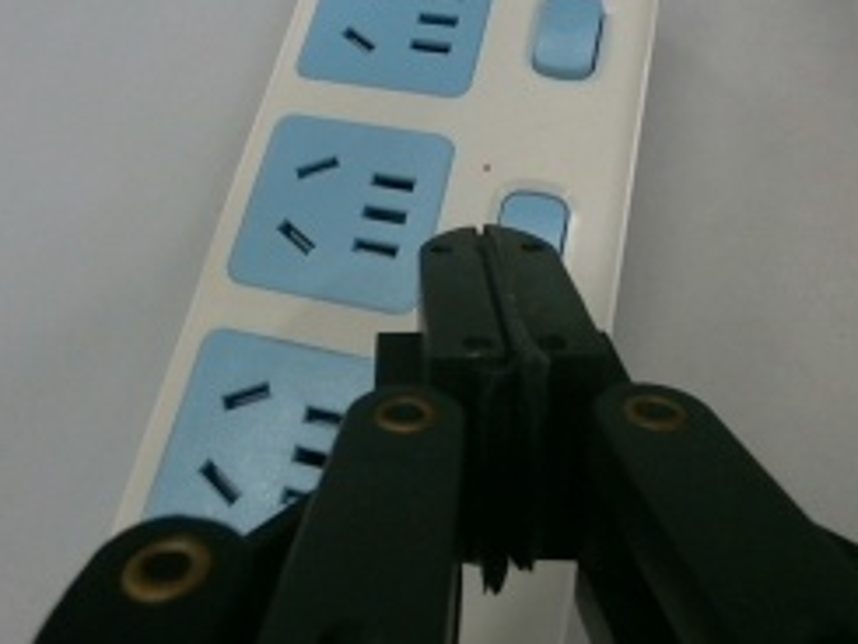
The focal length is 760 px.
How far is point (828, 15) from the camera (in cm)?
17.4
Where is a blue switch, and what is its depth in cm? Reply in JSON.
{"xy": [572, 15], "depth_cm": 14.4}
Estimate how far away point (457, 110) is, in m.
0.140
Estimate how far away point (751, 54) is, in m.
0.172
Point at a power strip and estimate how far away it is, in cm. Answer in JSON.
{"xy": [450, 120], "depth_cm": 14.0}
